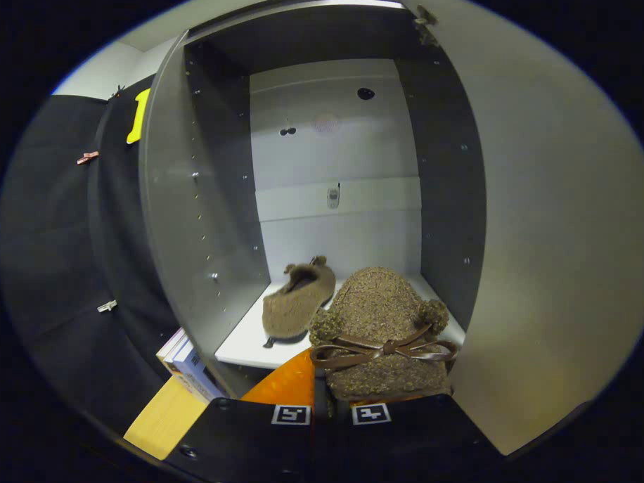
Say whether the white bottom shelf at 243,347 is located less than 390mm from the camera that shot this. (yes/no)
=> Yes.
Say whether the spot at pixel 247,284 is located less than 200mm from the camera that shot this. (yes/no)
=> No.
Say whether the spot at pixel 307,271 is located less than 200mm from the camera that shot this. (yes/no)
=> No.
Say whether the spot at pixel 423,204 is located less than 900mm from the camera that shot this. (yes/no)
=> Yes.
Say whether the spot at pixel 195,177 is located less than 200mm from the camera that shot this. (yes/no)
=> No.
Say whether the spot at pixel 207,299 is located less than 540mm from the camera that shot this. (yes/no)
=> Yes.
